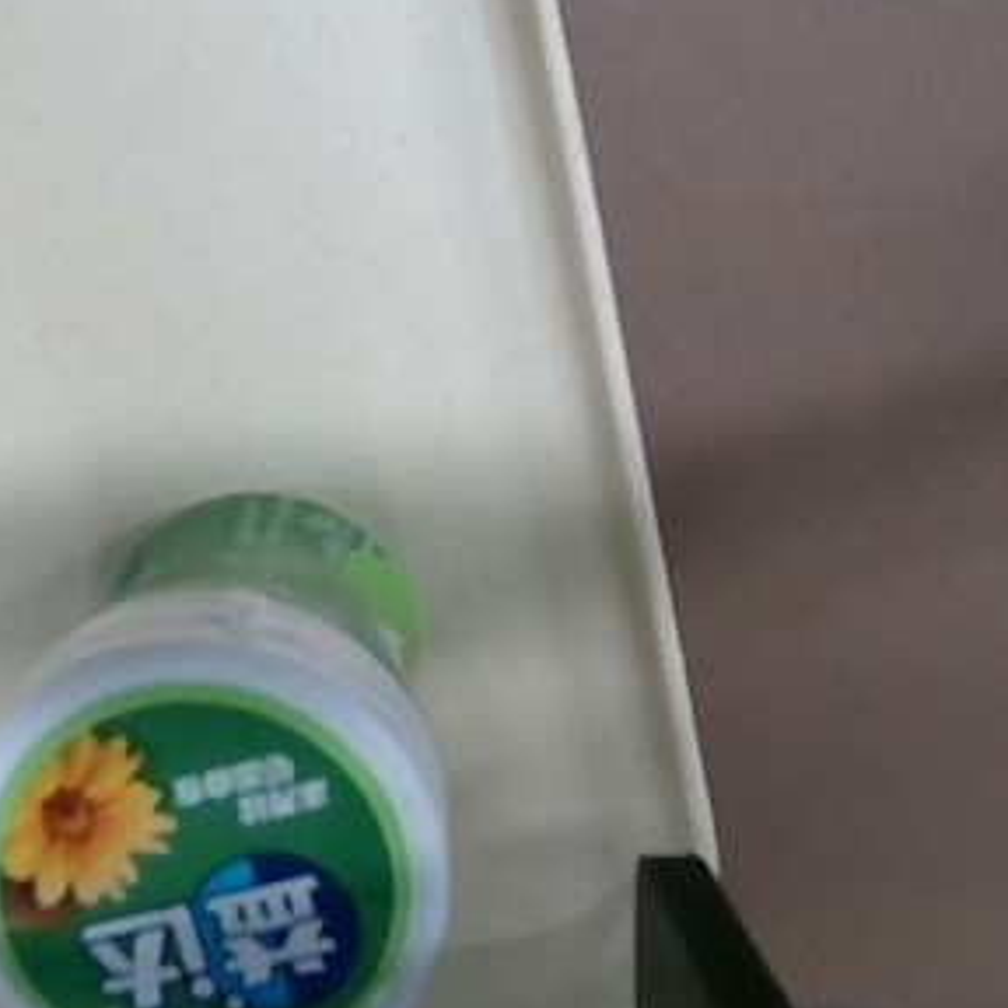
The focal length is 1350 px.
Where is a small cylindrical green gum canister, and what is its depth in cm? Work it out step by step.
Pixel: (194, 841)
Endpoints: (42, 660), (424, 978)
Size in pixels = sqrt((424 - 42)**2 + (978 - 660)**2) = 497 px
Real size ~ 5.2 cm
Distance from the camera = focal length * real size / size in pixels = 1350 * 5.2 / 497 = 14.1 cm
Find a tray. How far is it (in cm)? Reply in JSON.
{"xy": [124, 169], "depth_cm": 21.3}
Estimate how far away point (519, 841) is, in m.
0.225
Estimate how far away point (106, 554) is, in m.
0.222
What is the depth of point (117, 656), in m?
0.139
